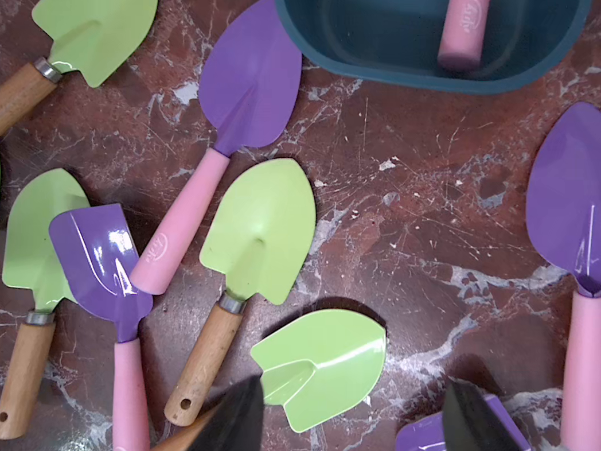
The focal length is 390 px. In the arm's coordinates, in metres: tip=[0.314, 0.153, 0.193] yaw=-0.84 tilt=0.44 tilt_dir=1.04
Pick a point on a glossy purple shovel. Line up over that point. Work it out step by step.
Glossy purple shovel: at (90, 234)
Going straight down, the gripper lands at: (390, 241)
Offset right in the image: about -0.221 m
Offset up in the image: about 0.001 m
Image right, in the arm's axes = (cos(yaw), sin(yaw)) = (cos(-0.84), sin(-0.84)) = (0.667, -0.745)
Image up, in the arm's axes = (-sin(yaw), cos(yaw)) = (0.745, 0.667)
Move = offset right * image right + offset up * image up = -0.221 * (0.667, -0.745) + 0.001 * (0.745, 0.667) = (-0.147, 0.165) m
Target = tip + move = (0.314, 0.153) + (-0.147, 0.165) = (0.167, 0.318) m
Distance to move = sqrt((-0.147)^2 + 0.165^2) = 0.221 m
Already lined up (within 0.02 m)? 0.221 >= 0.02, so no
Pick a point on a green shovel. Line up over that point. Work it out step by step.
Green shovel: at (51, 194)
Going straight down, the gripper lands at: (390, 241)
Offset right in the image: about -0.267 m
Offset up in the image: about 0.027 m
Image right, in the arm's axes = (cos(yaw), sin(yaw)) = (cos(-0.84), sin(-0.84)) = (0.667, -0.745)
Image up, in the arm's axes = (-sin(yaw), cos(yaw)) = (0.745, 0.667)
Move = offset right * image right + offset up * image up = -0.267 * (0.667, -0.745) + 0.027 * (0.745, 0.667) = (-0.158, 0.217) m
Target = tip + move = (0.314, 0.153) + (-0.158, 0.217) = (0.156, 0.370) m
Distance to move = sqrt((-0.158)^2 + 0.217^2) = 0.268 m
Already lined up (within 0.02 m)? 0.268 >= 0.02, so no
